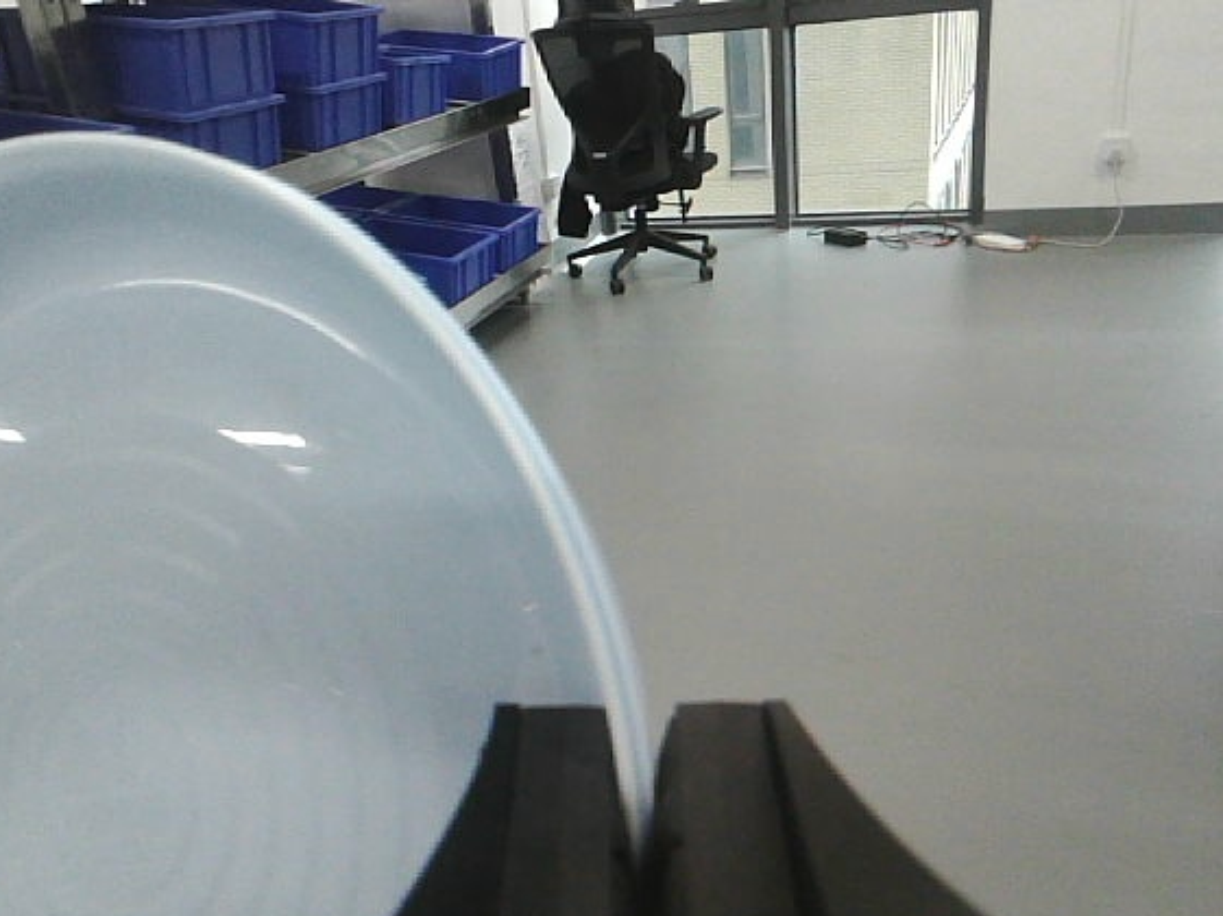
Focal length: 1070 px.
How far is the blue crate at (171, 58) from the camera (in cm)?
216.4
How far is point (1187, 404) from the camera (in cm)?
261.1
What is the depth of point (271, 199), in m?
0.143
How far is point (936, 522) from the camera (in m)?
2.204
